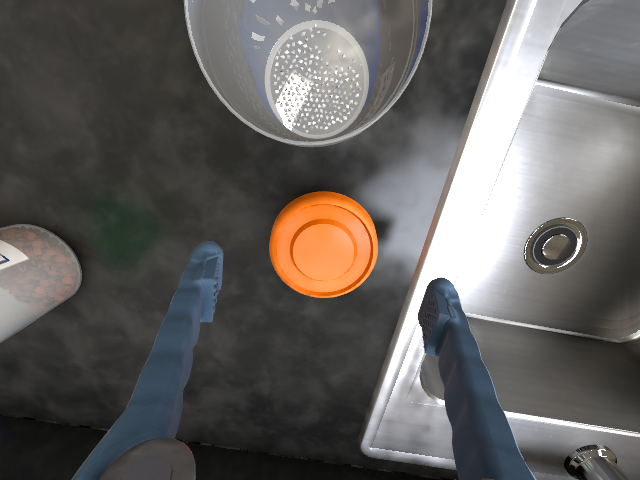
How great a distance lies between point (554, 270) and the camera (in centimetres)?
42.9

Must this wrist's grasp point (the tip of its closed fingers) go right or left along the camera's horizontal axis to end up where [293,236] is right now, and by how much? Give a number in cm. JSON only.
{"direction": "left", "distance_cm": 2.4}

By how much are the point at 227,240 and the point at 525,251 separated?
43.1 cm

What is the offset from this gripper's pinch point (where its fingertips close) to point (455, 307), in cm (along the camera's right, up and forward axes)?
(7.1, -1.0, -2.5)

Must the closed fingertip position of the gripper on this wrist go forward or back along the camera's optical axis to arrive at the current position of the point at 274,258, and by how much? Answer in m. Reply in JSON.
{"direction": "forward", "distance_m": 0.048}

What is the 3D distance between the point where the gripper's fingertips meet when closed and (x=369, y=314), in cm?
10.9

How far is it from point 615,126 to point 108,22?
55.6cm

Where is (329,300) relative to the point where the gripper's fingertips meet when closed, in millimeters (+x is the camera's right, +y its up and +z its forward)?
(6, -30, 84)

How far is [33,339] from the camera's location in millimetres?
280

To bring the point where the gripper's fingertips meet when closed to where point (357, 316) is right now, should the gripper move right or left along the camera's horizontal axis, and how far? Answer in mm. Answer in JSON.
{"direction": "right", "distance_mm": 33}

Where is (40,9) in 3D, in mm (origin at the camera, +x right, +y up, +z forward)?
(-189, 155, 186)

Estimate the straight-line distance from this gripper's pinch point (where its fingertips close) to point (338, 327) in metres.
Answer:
0.11

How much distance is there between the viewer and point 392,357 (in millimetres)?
275

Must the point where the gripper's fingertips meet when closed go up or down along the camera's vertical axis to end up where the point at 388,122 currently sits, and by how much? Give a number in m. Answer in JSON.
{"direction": "up", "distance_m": 0.114}

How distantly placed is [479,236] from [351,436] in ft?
1.06

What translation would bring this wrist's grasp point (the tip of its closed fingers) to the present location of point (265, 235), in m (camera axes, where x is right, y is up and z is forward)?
(-0.050, 0.030, 0.063)

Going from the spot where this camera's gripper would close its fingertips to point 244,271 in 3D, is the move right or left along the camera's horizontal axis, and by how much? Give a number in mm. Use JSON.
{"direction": "left", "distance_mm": 71}

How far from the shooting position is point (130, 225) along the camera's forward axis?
9.34 inches

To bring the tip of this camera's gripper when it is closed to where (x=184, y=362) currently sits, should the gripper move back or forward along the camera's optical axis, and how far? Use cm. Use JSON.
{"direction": "back", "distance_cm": 8.0}

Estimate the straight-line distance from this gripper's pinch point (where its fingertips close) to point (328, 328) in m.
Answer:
0.11
